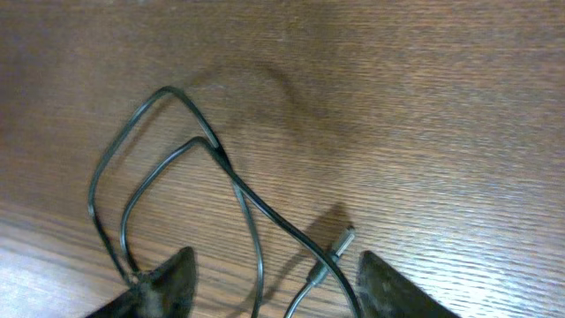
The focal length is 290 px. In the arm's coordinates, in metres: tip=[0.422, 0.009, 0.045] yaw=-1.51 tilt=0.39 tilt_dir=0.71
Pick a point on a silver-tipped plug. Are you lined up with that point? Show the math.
Silver-tipped plug: pixel (340, 243)
Where the gripper would land: (305, 214)
Error right in the picture ≈ 0.017 m
Error up in the picture ≈ -0.012 m
Picture right, in the arm's axes = (cos(yaw), sin(yaw)) = (cos(-1.51), sin(-1.51)) = (0.061, -0.998)
Picture up, in the arm's axes = (-sin(yaw), cos(yaw)) = (0.998, 0.061)
Move = error right × picture right + error up × picture up = 0.017 × (0.061, -0.998) + (-0.012) × (0.998, 0.061) = (-0.011, -0.018) m
New position = tip + move = (0.422, 0.009) + (-0.011, -0.018) = (0.411, -0.009) m
Length of the move = √((-0.011)² + (-0.018)²) = 0.021 m
Lined up (within 0.02 m)? 0.021 ≥ 0.02, so no
